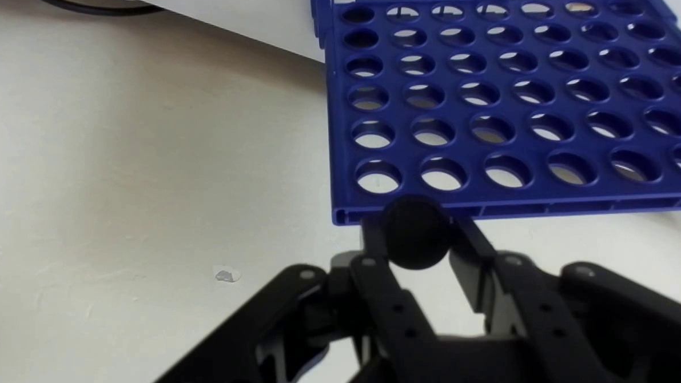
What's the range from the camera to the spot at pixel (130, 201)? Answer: About 0.309 meters
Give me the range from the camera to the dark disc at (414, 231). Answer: About 0.171 meters
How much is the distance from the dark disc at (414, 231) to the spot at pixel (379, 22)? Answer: About 0.182 meters
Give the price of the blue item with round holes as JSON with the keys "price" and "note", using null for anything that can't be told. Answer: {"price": null, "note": "The price can't be told from the photo."}
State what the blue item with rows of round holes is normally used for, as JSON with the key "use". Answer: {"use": "holding tubes or vials upright"}
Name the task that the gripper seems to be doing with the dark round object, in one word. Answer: Placing
